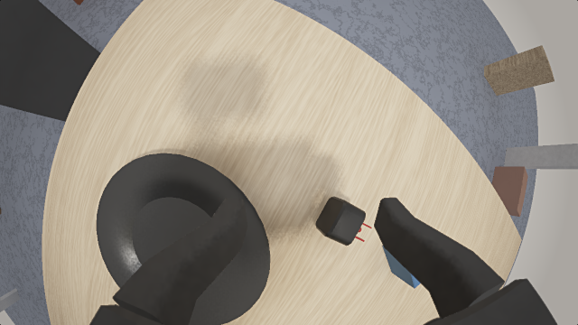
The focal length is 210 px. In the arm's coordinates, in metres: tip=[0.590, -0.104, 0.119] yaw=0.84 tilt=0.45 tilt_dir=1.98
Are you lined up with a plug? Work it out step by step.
Plug: pixel (340, 221)
Where the gripper would land: (285, 193)
Gap right in the picture ≈ 0.035 m
Gap up in the picture ≈ -0.018 m
Picture right, in the arm's axes = (cos(yaw), sin(yaw)) = (cos(0.84), sin(0.84)) = (0.667, 0.745)
Picture up, in the arm's axes = (-sin(yaw), cos(yaw)) = (-0.745, 0.667)
Move = gap right * picture right + gap up * picture up = 0.035 * (0.667, 0.745) + (-0.018) * (-0.745, 0.667) = (0.037, 0.014) m
Goal = tip + move = (0.590, -0.104) + (0.037, 0.014) = (0.627, -0.090) m
Length of the move = sqrt(0.037^2 + 0.014^2) = 0.040 m
Lined up (within 0.02 m)? 0.040 >= 0.02, so no
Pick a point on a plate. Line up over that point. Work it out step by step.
Plate: pixel (169, 212)
Where the gripper would land: (285, 193)
Gap right in the picture ≈ -0.099 m
Gap up in the picture ≈ -0.018 m
Picture right, in the arm's axes = (cos(yaw), sin(yaw)) = (cos(0.84), sin(0.84)) = (0.667, 0.745)
Picture up, in the arm's axes = (-sin(yaw), cos(yaw)) = (-0.745, 0.667)
Move = gap right * picture right + gap up * picture up = -0.099 * (0.667, 0.745) + (-0.018) * (-0.745, 0.667) = (-0.053, -0.086) m
Goal = tip + move = (0.590, -0.104) + (-0.053, -0.086) = (0.537, -0.190) m
Length of the move = sqrt((-0.053)^2 + (-0.086)^2) = 0.101 m
Lined up before moving (within 0.02 m)? 0.101 >= 0.02, so no
